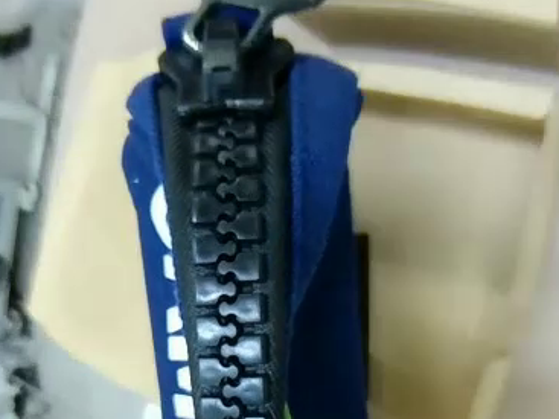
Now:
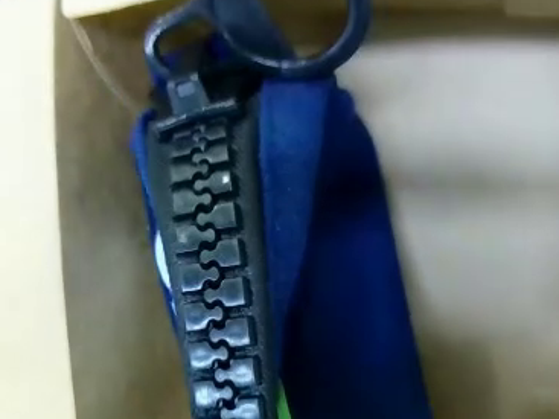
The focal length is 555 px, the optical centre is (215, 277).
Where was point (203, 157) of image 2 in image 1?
moved
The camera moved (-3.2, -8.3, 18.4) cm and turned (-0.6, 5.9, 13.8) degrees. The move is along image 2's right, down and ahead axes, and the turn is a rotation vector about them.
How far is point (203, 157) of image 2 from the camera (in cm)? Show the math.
In image 1: it moved, so can't triangulate
Depth ≈ 10.0 cm
